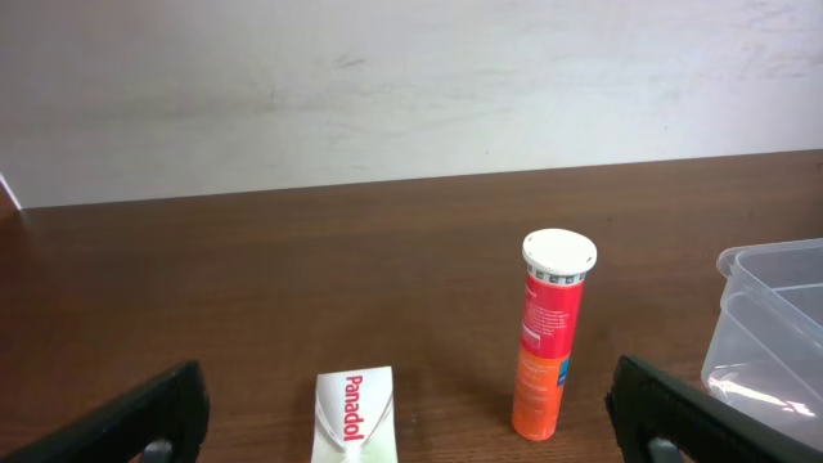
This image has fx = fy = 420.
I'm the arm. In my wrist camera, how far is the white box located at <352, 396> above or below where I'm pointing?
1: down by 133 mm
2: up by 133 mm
1
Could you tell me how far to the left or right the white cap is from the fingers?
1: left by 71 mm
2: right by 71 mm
2
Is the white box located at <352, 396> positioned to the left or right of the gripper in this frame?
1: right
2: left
2
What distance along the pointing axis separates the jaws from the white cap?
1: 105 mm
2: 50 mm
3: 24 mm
1
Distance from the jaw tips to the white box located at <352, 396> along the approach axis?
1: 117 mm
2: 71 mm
1
